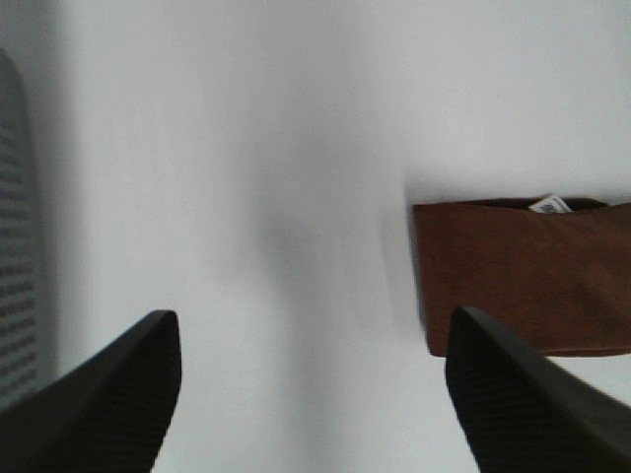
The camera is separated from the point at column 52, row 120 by 13.2 inches.
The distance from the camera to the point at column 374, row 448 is 13.6 inches.
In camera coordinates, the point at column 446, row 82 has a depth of 14.1 inches.
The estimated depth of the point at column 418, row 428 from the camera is 13.7 inches.
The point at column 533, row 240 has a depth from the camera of 12.3 inches.
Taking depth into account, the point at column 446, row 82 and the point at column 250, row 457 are 11.9 inches apart.
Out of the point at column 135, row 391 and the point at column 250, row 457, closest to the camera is the point at column 135, row 391.
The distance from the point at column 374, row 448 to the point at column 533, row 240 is 7.1 inches.
